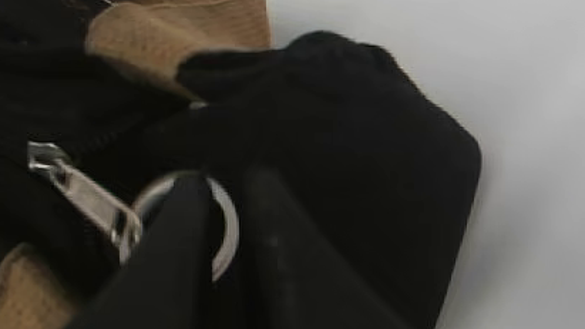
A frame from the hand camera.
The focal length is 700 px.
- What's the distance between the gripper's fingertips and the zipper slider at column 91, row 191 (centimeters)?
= 4.2
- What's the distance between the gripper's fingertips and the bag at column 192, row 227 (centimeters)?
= 2.5
